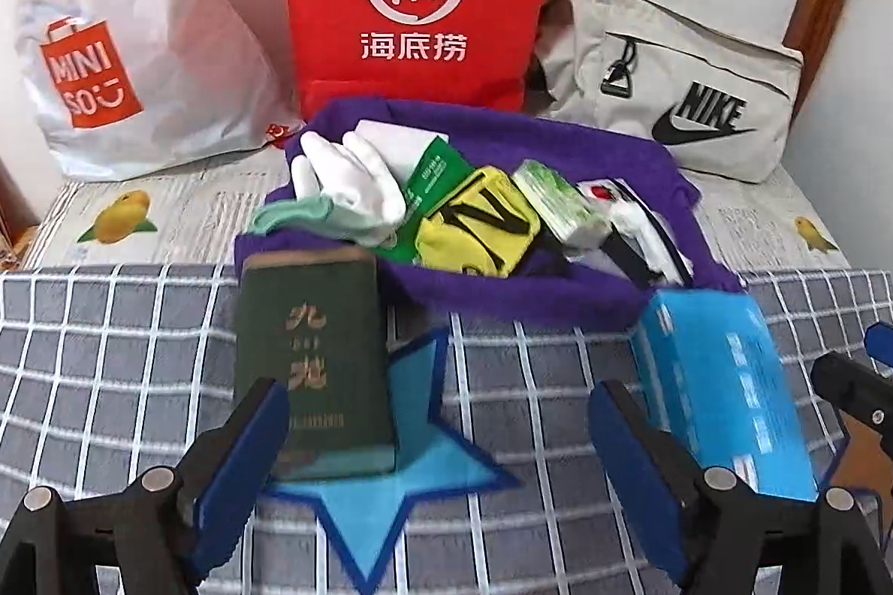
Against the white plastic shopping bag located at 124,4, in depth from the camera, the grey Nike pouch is farther.
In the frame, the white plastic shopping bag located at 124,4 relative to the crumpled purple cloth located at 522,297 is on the left.
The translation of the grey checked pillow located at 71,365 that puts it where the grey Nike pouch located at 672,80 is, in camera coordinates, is 20 in right, 10 in up and 6 in forward.
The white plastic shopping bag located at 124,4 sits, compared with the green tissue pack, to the left in the photo.
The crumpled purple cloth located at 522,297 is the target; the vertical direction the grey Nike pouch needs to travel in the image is down.
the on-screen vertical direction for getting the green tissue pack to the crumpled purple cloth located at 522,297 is down
